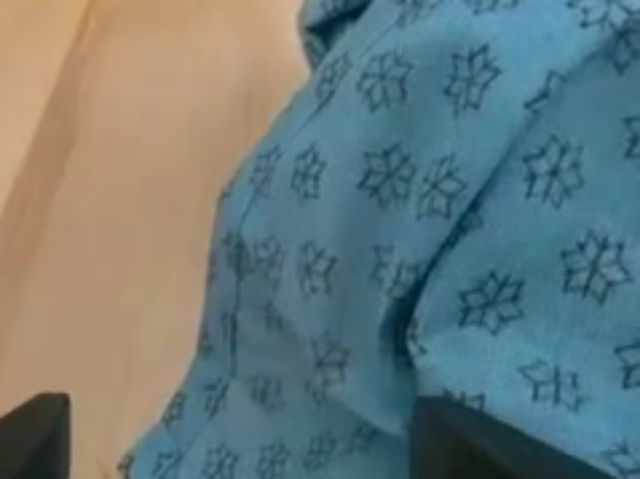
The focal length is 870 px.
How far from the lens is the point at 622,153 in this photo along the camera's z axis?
0.12 metres

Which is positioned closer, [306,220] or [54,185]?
[306,220]

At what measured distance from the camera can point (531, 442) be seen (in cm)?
9.3

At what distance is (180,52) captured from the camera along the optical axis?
0.29 metres

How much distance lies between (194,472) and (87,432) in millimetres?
46

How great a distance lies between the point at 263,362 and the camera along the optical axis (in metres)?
0.15

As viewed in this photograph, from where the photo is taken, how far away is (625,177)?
0.384 ft

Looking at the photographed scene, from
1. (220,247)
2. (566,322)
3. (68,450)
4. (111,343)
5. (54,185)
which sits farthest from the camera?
(54,185)

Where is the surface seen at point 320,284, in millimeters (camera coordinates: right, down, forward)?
(0, 7, 127)

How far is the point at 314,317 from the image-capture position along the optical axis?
12.8cm

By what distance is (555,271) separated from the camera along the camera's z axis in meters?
0.12

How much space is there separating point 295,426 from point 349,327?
24mm

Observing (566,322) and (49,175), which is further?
(49,175)

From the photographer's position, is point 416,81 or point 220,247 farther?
point 220,247

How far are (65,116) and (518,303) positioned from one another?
0.626 ft

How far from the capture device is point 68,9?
307 millimetres

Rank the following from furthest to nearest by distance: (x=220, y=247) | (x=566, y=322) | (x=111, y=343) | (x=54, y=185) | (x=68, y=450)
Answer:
1. (x=54, y=185)
2. (x=111, y=343)
3. (x=220, y=247)
4. (x=566, y=322)
5. (x=68, y=450)

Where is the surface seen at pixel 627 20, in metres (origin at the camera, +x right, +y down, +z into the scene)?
(0.035, -0.025, 0.110)

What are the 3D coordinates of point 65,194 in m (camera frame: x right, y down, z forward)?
(-0.075, -0.013, 0.248)

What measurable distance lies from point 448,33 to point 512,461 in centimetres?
5.3

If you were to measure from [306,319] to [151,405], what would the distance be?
8.7 centimetres

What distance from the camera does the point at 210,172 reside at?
0.26 metres
